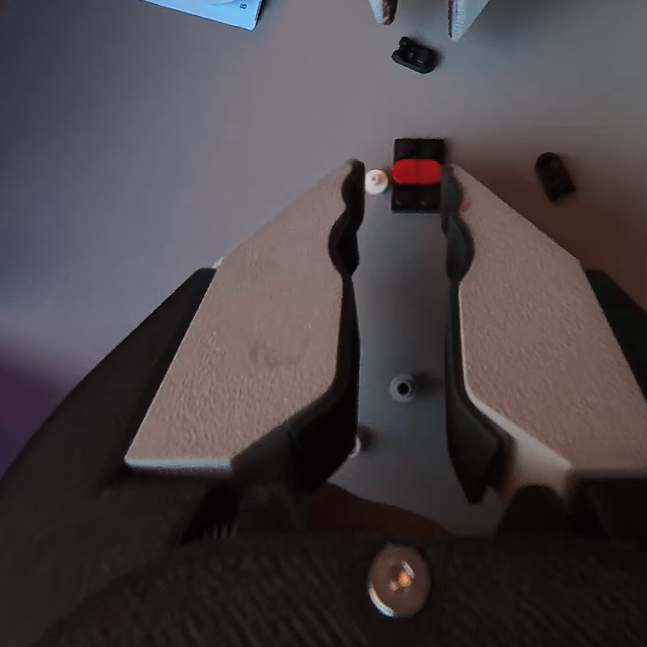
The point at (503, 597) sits 53 millimetres from the camera.
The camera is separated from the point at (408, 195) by 156 millimetres.
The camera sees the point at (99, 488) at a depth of 71 millimetres.
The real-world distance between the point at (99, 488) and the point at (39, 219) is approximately 150 millimetres.
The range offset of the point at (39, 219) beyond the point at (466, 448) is 115 millimetres.
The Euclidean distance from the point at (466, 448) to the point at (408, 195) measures 98 millimetres.
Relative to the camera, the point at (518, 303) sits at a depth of 84 millimetres.
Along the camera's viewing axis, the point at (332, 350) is 82 millimetres out.
